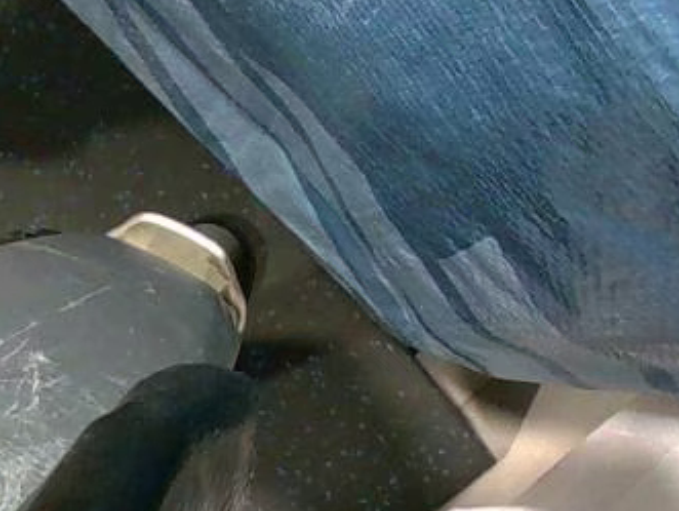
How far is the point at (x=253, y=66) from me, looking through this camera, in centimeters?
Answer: 23.3
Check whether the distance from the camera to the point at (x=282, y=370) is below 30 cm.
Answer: no
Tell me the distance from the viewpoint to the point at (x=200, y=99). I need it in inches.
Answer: 12.7
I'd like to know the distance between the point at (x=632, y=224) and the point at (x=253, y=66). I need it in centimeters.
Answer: 12.5
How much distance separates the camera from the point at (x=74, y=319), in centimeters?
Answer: 14.6
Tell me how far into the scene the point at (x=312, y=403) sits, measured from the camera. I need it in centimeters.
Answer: 64.3
